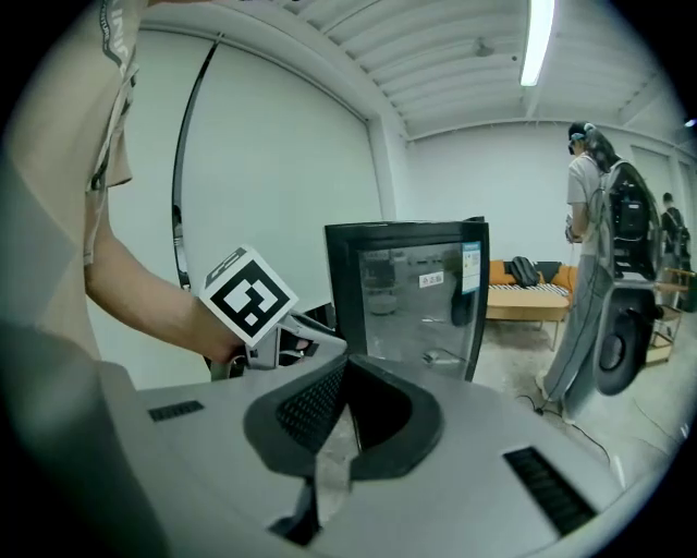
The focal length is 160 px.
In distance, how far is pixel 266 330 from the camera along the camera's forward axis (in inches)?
5.43

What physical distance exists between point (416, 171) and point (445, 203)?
27.95 inches

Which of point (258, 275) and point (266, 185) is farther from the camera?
point (266, 185)

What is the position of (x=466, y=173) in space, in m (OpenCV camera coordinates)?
(1.738, -1.514, 1.902)

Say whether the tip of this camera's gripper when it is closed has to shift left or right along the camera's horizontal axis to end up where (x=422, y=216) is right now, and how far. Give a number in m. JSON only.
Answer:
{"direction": "right", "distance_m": 1.180}

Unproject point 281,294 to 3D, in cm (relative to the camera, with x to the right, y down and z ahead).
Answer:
(-6.4, 1.8, 14.8)

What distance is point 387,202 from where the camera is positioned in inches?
66.53

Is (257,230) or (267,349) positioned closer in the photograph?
(267,349)

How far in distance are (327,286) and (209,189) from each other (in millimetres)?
927

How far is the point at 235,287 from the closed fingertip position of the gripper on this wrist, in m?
0.10

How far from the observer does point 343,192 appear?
1.29 metres

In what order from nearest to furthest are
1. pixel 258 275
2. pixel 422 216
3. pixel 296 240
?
1. pixel 258 275
2. pixel 296 240
3. pixel 422 216

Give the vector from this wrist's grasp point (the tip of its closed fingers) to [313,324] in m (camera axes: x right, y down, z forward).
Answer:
(-0.050, 0.022, 0.139)

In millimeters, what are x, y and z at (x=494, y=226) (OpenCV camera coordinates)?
(2091, -713, 1854)

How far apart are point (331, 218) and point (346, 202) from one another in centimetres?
25.0

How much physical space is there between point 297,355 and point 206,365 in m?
0.77

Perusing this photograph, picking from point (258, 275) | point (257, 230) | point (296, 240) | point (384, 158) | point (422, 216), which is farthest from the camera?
point (422, 216)

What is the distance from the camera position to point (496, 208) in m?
1.79

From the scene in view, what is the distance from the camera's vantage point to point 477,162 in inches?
69.29

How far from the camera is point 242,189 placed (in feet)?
2.35

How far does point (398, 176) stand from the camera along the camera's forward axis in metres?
1.76

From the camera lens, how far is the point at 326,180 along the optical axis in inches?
45.06

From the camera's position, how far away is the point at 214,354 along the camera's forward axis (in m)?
0.14

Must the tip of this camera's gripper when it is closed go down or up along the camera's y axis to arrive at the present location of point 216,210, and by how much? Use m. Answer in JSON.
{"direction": "up", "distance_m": 0.366}

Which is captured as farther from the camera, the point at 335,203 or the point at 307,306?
the point at 335,203

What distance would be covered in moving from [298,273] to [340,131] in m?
1.36

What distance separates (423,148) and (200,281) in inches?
126.72
